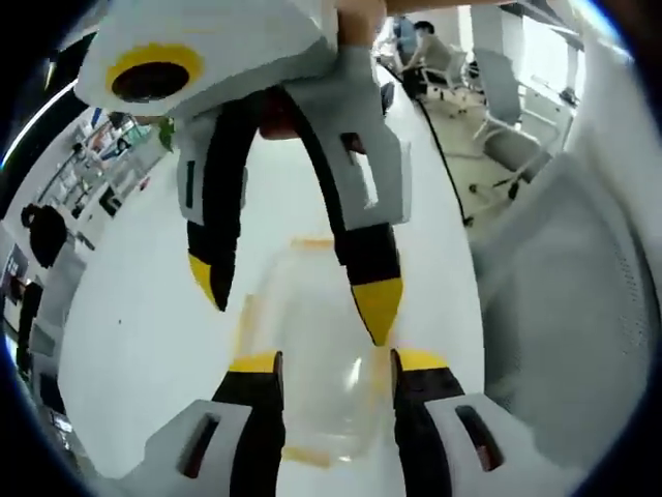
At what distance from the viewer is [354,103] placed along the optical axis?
0.198ft

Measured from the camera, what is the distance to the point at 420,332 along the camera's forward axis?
200 mm

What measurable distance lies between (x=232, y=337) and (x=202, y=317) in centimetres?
6.2

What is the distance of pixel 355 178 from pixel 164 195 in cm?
69.3

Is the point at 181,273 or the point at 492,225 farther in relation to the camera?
the point at 181,273

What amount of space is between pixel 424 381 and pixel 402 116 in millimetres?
616

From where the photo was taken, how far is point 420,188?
0.320 metres

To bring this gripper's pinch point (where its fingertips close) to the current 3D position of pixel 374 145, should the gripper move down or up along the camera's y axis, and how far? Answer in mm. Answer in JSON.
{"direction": "up", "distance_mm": 85}

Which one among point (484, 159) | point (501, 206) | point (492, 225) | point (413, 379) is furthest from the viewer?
point (484, 159)

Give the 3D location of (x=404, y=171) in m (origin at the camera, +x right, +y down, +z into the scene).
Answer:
(0.024, -0.027, 0.070)

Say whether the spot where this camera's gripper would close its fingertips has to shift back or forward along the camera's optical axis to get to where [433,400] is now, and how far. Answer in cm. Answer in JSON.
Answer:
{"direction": "back", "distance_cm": 6.6}

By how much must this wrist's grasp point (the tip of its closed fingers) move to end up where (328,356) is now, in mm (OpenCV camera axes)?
(-6, 57, 77)

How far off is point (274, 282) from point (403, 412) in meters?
0.226

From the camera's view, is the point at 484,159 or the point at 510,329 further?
the point at 484,159

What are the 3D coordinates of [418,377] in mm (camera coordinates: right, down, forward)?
(34, 53, 75)

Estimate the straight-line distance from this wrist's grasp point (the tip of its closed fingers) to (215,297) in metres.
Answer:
0.079

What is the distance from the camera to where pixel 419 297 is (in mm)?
222

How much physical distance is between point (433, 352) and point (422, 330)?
0.026 metres

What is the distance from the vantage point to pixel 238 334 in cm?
22.7

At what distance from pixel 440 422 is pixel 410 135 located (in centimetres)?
51.2

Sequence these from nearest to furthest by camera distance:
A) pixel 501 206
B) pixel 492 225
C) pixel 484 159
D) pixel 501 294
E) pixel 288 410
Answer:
pixel 288 410, pixel 501 294, pixel 492 225, pixel 501 206, pixel 484 159

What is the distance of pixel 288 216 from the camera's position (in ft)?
1.078

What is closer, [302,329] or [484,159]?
[302,329]

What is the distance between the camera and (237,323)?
0.236 metres

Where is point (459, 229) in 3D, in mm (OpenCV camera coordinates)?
(167, -27, 264)

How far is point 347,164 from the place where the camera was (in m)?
0.070

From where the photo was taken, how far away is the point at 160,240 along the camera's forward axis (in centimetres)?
36.8
